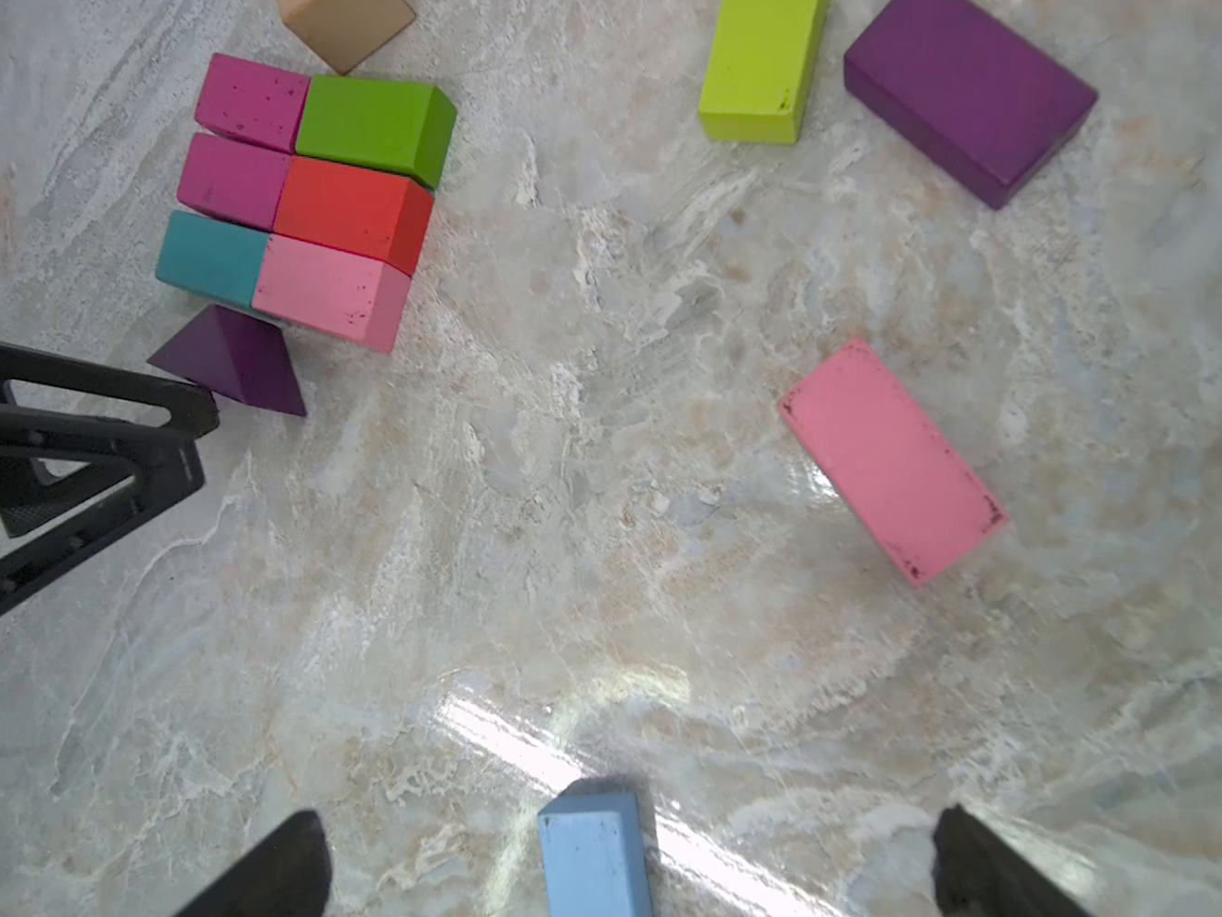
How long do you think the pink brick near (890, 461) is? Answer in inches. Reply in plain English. The maximum extent of the pink brick near (890, 461) is roughly 2.4 inches.
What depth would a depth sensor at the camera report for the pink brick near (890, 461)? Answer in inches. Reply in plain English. The pink brick near (890, 461) appears at a camera distance of 6.5 inches.
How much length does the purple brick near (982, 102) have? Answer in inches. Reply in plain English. Measured along its longest side, the purple brick near (982, 102) is about 2.4 inches.
